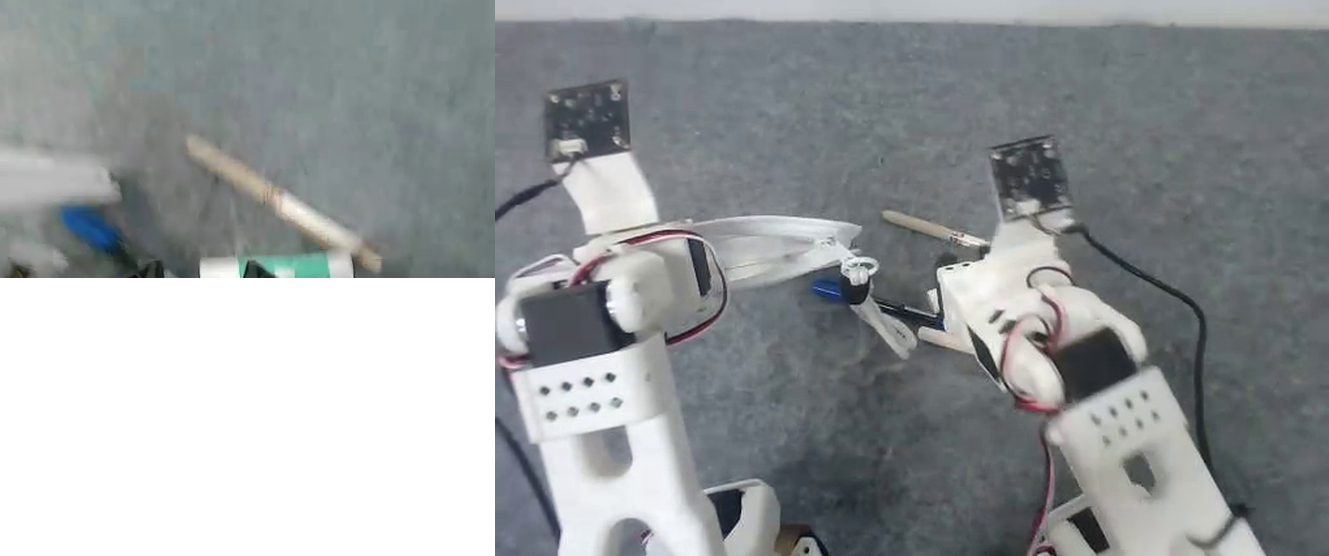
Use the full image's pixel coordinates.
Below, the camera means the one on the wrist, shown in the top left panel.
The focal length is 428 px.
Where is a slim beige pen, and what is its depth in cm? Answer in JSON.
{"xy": [276, 201], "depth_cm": 26.6}
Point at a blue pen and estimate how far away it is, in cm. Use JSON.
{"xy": [90, 227], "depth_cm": 27.0}
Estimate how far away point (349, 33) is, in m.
0.31
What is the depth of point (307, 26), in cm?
32.1
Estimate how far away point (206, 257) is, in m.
0.26
